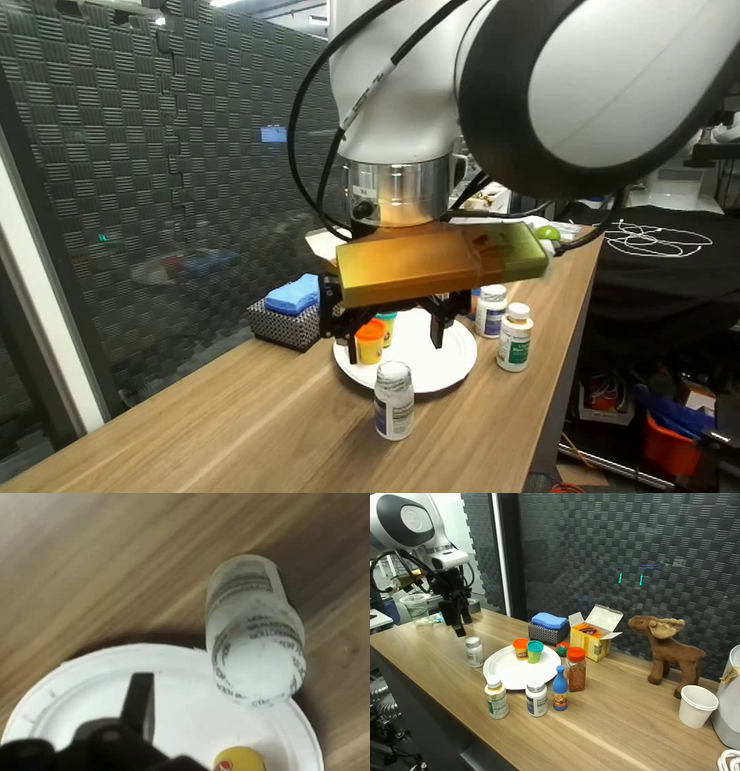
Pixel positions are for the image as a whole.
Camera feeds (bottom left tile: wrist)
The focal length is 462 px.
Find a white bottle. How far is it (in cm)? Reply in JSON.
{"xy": [256, 635], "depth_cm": 18.8}
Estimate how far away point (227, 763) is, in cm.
31.3
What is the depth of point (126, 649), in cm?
26.7
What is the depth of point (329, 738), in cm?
31.9
